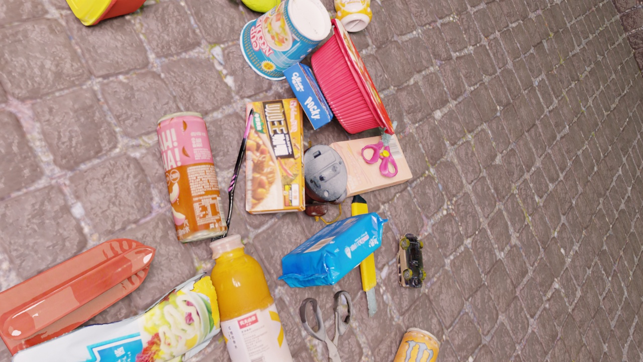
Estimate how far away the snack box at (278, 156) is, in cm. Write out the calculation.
Opposite edges: (274, 100), (274, 212)
Actual size across the view: about 15.0 cm
Size in the image = 212 - 100 = 112 px
Focal length: about 460 px
Distance = focal length * actual size / size in the image = 460 * 15.0 / 112 = 61.6 cm
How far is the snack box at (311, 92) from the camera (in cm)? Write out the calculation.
Opposite edges: (294, 64), (326, 124)
Actual size across the view: about 9.6 cm
Size in the image = sqrt((326 - 294)^2 + (124 - 64)^2) = 68 px
Distance = focal length * actual size / size in the image = 460 * 9.6 / 68 = 64.9 cm
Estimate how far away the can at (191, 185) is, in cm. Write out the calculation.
Opposite edges: (177, 112), (202, 239)
Actual size across the view: about 15.3 cm
Size in the image = sqrt((202 - 177)^2 + (239 - 112)^2) = 129 px
Distance = focal length * actual size / size in the image = 460 * 15.3 / 129 = 54.6 cm
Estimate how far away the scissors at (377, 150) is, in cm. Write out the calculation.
Opposite edges: (367, 145), (395, 176)
Actual size across the view: about 6.9 cm
Size in the image = sqrt((395 - 367)^2 + (176 - 145)^2) = 42 px
Distance = focal length * actual size / size in the image = 460 * 6.9 / 42 = 75.6 cm
